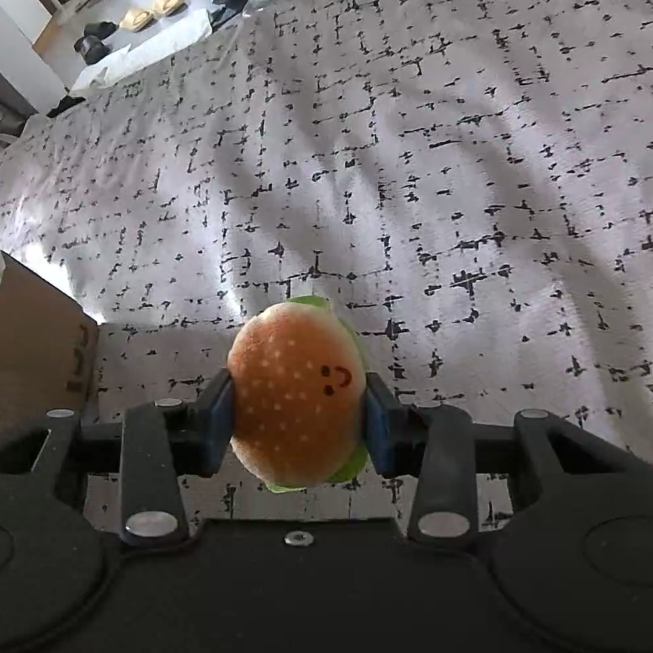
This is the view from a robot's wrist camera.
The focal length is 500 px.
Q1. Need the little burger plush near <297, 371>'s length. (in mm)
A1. 50 millimetres

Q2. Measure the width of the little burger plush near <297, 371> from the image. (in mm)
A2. 32 millimetres

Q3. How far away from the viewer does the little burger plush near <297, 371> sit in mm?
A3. 118 millimetres

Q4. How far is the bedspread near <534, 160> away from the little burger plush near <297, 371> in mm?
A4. 202 millimetres

